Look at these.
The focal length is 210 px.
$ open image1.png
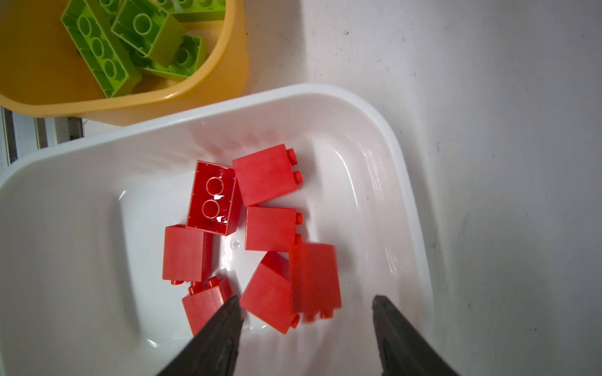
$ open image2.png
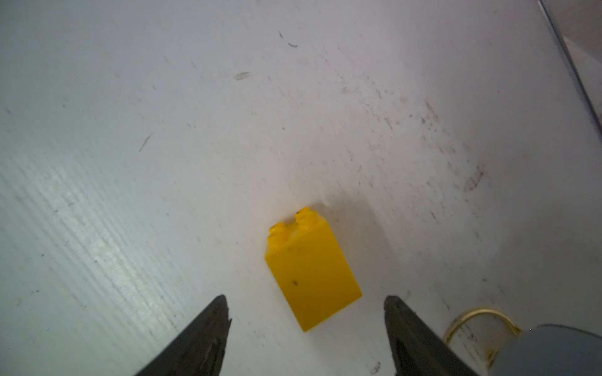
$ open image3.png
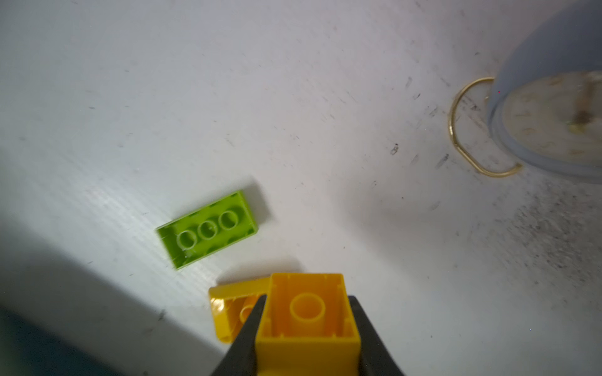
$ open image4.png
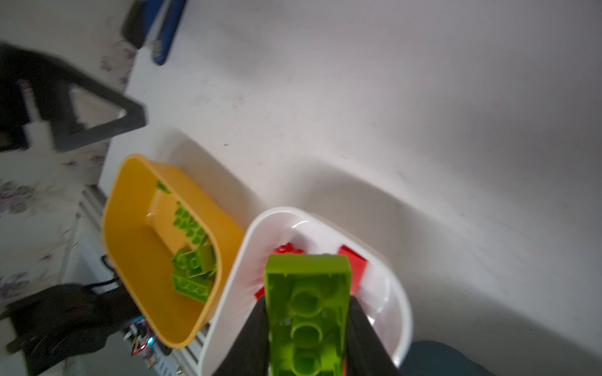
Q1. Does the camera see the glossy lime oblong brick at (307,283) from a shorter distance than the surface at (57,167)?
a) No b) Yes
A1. b

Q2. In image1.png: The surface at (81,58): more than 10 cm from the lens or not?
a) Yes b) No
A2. a

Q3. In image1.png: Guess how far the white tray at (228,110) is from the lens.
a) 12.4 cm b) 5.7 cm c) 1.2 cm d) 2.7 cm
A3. a

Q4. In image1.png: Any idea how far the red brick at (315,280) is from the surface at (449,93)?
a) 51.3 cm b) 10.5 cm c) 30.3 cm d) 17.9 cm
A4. d

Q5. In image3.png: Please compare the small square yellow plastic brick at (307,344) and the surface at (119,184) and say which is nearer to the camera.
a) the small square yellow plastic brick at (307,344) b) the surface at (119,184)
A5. a

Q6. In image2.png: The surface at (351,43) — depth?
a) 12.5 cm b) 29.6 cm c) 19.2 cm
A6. a

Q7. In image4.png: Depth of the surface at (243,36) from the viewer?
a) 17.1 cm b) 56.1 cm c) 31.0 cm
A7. c

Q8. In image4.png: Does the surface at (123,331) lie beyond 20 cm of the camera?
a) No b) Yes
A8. b

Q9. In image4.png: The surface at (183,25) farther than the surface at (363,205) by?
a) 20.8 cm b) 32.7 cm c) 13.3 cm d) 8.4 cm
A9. c

